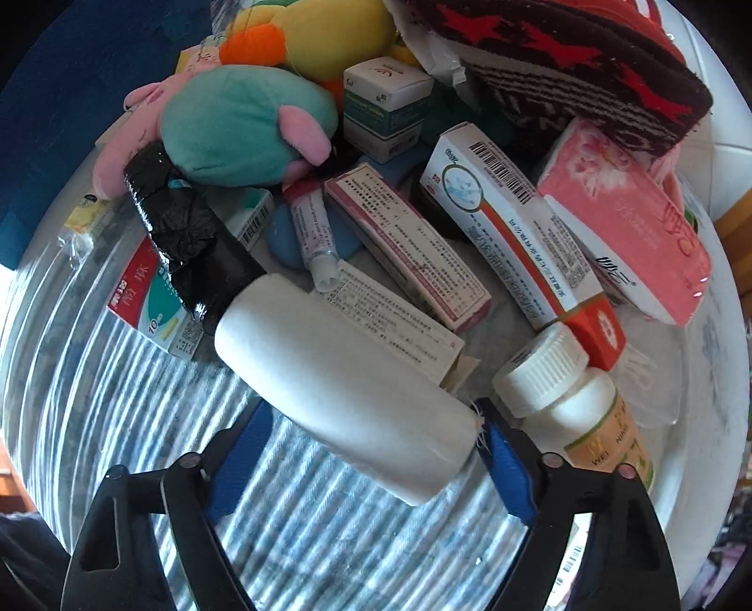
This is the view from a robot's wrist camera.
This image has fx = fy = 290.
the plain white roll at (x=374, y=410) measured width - 3.9 cm.
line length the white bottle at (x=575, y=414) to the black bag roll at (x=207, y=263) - 15.7 cm.
